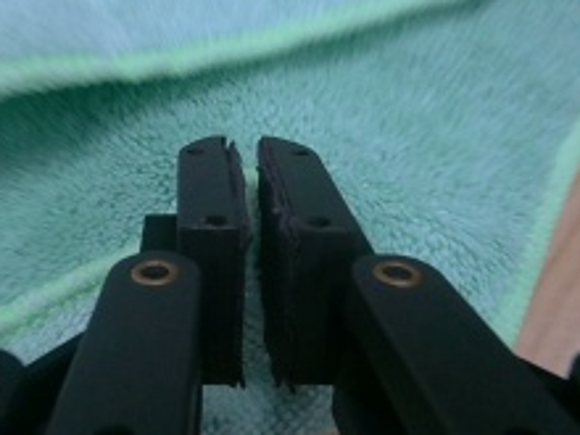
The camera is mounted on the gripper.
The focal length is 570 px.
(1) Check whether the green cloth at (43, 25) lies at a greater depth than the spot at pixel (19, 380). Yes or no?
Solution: Yes
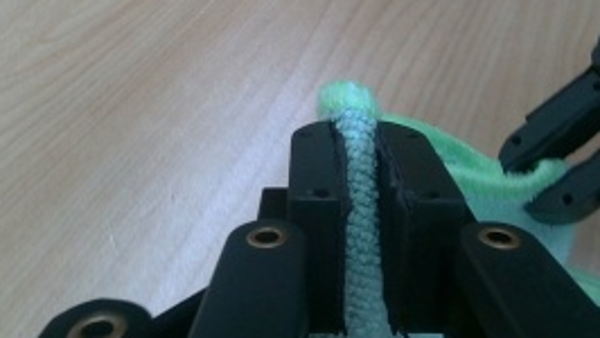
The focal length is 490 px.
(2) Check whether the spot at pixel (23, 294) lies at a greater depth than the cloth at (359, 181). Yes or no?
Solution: Yes
